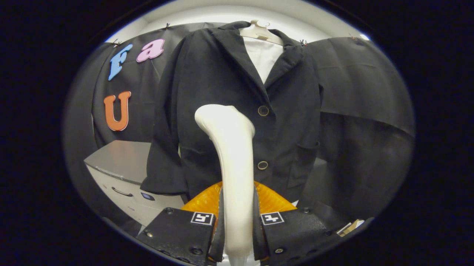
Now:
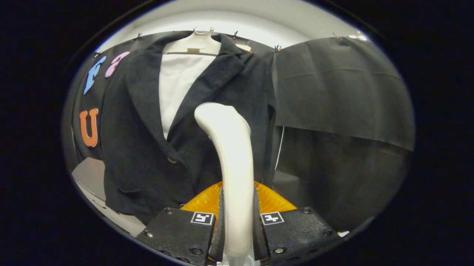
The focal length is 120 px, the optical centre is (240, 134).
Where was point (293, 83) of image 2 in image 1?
[323, 74]
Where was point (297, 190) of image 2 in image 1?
[324, 174]
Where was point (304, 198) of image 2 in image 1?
[330, 182]
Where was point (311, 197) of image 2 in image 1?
[337, 180]
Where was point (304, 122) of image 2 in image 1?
[333, 108]
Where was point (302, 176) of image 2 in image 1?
[329, 160]
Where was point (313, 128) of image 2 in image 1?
[341, 113]
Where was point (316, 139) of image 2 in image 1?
[344, 124]
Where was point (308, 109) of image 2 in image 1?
[337, 97]
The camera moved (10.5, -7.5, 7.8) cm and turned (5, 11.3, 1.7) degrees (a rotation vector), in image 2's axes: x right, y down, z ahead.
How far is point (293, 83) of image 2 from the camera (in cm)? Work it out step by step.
Same point in image 1: (323, 74)
Lens distortion: too large to triangulate
Estimated depth ≈ 64.7 cm
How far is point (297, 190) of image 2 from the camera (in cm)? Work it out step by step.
Same point in image 1: (324, 174)
Lens distortion: too large to triangulate
Estimated depth ≈ 68.0 cm
